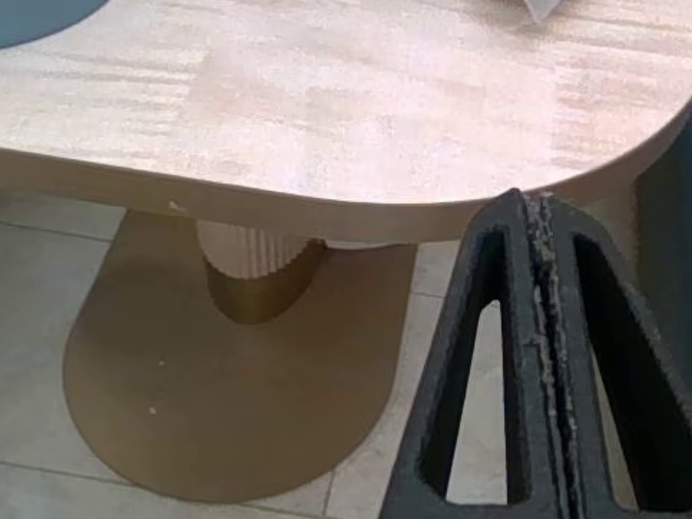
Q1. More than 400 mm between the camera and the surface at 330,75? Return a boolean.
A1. False

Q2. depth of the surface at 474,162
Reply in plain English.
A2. 315 mm, roughly.

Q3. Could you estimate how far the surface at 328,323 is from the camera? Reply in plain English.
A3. 1128 mm, roughly.

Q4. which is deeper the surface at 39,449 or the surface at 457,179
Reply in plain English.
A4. The surface at 39,449 is further away.

